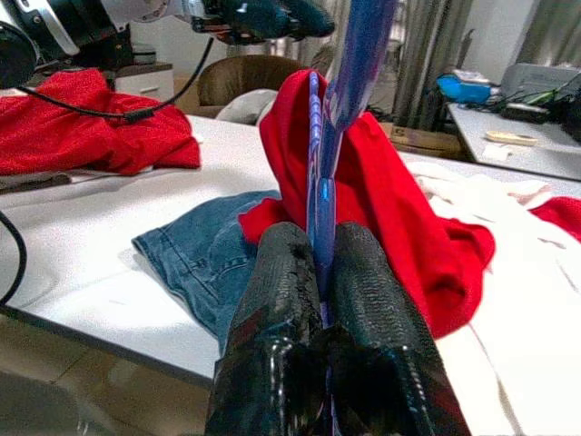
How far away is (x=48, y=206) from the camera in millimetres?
502

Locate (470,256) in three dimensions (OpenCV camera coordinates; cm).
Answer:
(16.2, 3.9, 32.5)

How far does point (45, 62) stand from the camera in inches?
12.20

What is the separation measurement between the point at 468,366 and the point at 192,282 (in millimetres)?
258

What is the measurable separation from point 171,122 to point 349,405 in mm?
694

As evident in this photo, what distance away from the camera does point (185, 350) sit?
1.030 ft

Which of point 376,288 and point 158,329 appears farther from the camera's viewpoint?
point 158,329

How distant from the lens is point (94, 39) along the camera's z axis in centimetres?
31.1

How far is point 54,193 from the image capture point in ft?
1.750

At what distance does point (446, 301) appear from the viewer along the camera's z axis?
28.2 cm

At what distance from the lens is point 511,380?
267mm

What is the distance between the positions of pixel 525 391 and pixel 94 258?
419 millimetres

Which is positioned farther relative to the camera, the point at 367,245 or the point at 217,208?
the point at 217,208

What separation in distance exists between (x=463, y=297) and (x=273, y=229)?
248 millimetres

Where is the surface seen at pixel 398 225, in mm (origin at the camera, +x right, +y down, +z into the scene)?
(76, 9, 251)

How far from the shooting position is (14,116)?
0.537 m

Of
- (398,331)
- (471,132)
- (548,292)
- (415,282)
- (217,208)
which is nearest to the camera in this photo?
(398,331)
